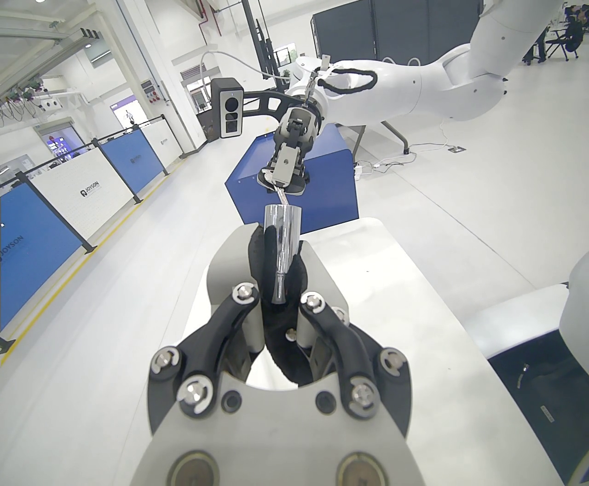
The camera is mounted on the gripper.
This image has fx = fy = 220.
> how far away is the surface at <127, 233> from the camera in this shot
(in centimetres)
301.0 centimetres
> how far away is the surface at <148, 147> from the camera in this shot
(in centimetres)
459.4 centimetres
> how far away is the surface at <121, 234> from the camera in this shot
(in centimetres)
305.8 centimetres
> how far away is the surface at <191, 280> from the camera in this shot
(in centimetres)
172.5 centimetres
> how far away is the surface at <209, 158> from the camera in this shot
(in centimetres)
510.3 centimetres
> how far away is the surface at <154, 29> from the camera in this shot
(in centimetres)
423.9 centimetres
